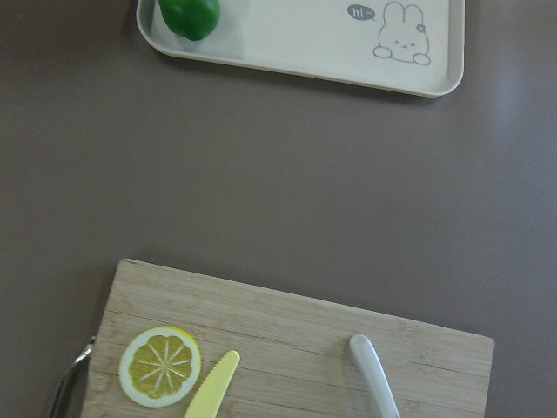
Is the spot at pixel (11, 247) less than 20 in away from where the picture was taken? Yes.
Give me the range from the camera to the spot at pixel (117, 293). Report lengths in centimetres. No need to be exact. In camera coordinates, the spot at pixel (117, 293) has a depth of 31 cm.
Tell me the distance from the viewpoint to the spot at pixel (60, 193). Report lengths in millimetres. The z-distance from the camera to the spot at pixel (60, 193) is 326 mm.
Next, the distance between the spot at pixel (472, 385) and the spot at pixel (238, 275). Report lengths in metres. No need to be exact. A string stretched from the spot at pixel (472, 385) to the spot at pixel (238, 275) would measure 0.22 m.
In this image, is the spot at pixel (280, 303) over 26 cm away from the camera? Yes.
